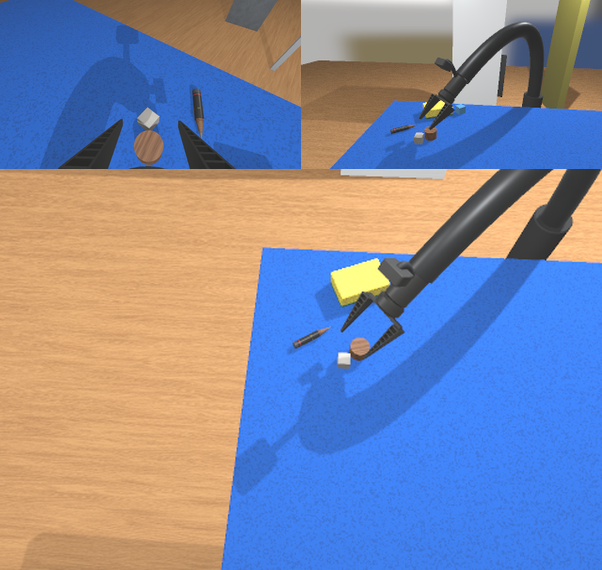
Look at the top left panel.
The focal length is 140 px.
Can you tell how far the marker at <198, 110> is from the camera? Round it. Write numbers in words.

Nine inches

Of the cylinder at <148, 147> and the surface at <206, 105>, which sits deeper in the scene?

The surface at <206, 105>

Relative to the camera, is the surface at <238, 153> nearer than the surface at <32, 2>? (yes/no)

Yes

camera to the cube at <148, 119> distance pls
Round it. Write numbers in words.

Eight inches

